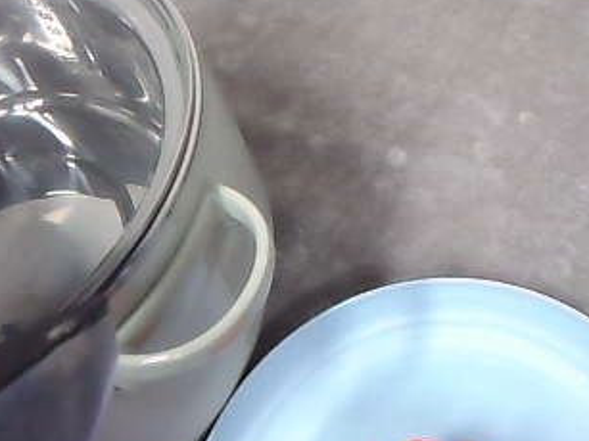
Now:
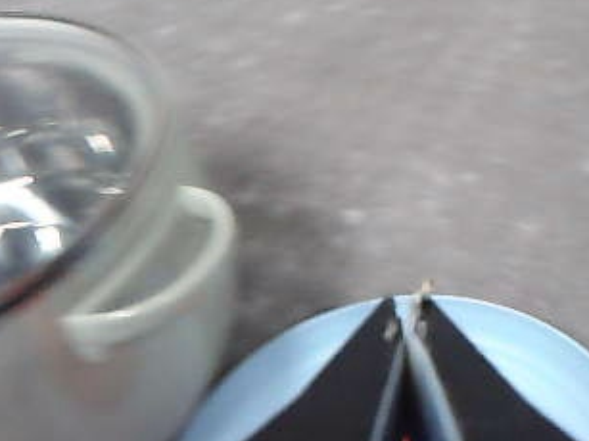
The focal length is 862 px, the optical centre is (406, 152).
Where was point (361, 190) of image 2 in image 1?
[407, 124]
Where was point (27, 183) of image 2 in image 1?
[46, 107]
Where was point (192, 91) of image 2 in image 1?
out of view
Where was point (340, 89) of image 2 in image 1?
out of view
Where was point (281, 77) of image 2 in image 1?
out of view
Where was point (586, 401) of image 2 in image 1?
out of view
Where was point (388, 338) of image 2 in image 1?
on the gripper
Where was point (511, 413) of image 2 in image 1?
on the gripper
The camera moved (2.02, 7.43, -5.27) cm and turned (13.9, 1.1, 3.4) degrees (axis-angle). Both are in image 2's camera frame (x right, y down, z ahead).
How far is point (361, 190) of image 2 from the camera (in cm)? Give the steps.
In image 1: (407, 124)
Lens distortion: small
With the camera's turn undone = (407, 124) rotated by (-13.9, -1.1, -3.4) degrees = (395, 336)
Parallax in y = 336 - 190 = 146 px
Pixels from centre = 336 - 152 = 184 px
Depth = (focal length · move down - pixels from centre · move ahead) / parallax = (862 · 7.43 - 184 · (-5.27)) / 146 = (6404.66 - (-969.68)) / 146 = 7374.34 / 146 = 50.5 cm
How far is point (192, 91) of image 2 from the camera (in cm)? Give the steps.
In image 1: out of view, so can't triangulate
Depth ≈ 60.5 cm
